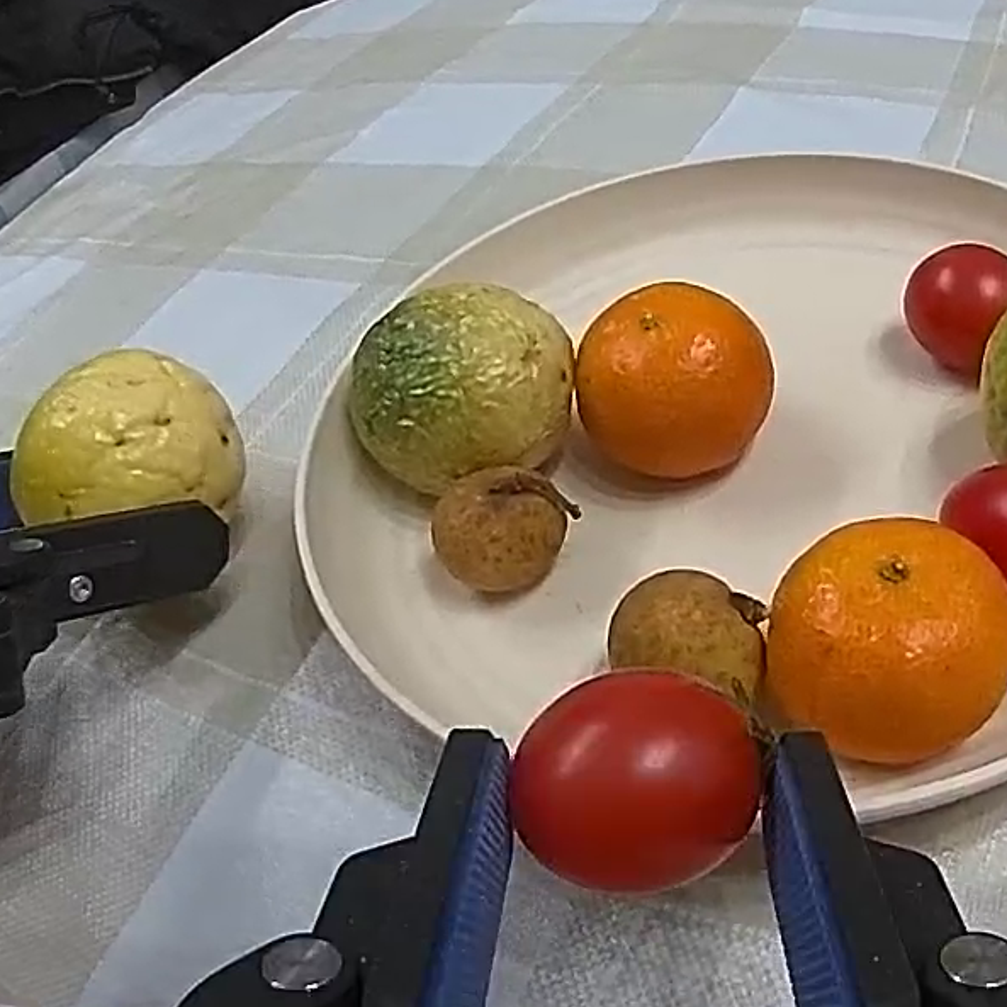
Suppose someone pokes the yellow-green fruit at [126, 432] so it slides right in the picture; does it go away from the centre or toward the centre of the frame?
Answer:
toward the centre
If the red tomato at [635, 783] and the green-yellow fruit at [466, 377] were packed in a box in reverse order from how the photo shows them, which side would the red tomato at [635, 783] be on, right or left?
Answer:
left
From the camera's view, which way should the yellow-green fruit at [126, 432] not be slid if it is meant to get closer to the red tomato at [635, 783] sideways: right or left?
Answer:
left
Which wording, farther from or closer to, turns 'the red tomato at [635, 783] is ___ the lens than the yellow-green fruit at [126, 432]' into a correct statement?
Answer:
closer to
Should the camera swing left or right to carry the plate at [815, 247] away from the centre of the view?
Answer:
left
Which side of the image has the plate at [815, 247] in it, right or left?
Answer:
right
